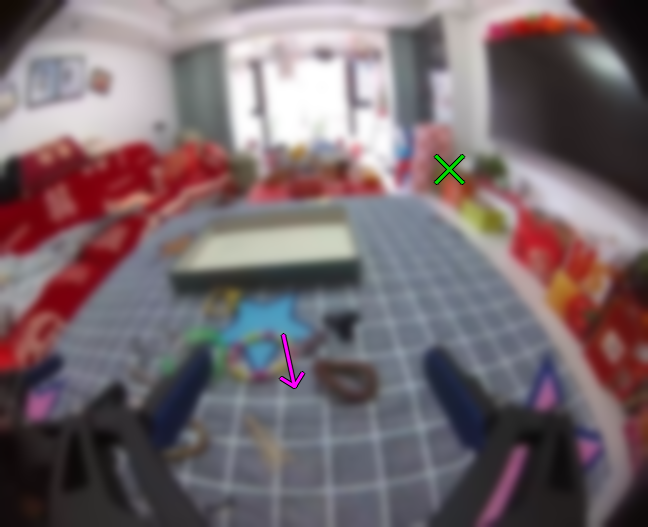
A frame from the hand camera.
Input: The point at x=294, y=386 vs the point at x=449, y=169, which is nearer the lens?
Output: Between the point at x=294, y=386 and the point at x=449, y=169, the lens is nearest to the point at x=294, y=386.
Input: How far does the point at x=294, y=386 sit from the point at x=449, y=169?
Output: The distance separating the point at x=449, y=169 and the point at x=294, y=386 is roughly 105.0 in.
